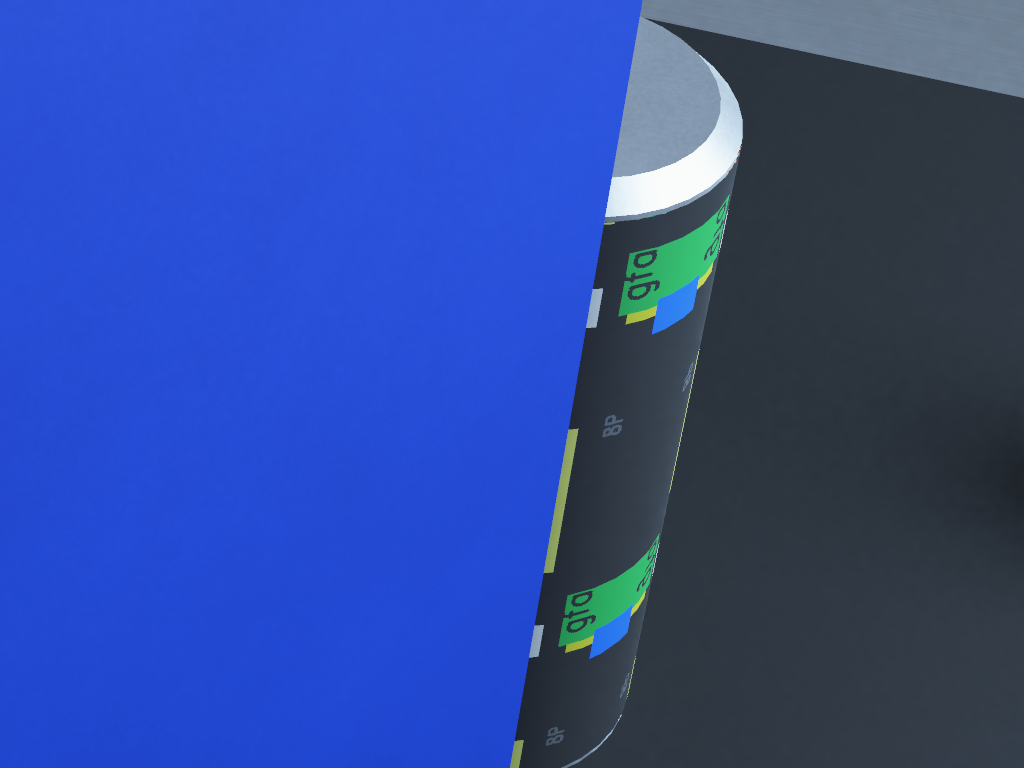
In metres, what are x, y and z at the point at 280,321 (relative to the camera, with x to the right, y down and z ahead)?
(-0.026, -0.007, 0.349)

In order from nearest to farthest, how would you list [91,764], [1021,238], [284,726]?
[91,764], [284,726], [1021,238]

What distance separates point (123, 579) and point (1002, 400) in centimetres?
30.8

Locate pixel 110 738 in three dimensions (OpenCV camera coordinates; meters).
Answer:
(-0.049, 0.043, 0.370)

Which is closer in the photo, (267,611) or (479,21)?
(479,21)

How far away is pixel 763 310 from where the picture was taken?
637 millimetres

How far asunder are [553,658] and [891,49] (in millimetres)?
1419

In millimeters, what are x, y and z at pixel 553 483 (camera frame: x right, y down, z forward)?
(6, 14, 427)

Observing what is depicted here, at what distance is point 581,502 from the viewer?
48.5cm

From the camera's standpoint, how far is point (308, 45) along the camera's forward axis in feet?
1.064

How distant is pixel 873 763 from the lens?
54.7 cm

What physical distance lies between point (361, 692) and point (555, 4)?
0.351 feet

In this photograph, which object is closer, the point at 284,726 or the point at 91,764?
the point at 91,764

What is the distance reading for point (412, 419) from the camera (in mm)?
386

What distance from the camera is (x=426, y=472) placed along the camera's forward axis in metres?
0.396

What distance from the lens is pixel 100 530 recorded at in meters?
0.344

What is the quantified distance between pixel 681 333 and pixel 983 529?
14.4 centimetres

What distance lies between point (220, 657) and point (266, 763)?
30 mm

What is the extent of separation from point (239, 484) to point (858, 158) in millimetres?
342

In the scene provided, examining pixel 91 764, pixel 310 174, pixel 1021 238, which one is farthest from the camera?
pixel 1021 238

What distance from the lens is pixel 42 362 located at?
318 mm

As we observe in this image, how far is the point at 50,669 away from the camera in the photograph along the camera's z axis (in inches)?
13.84
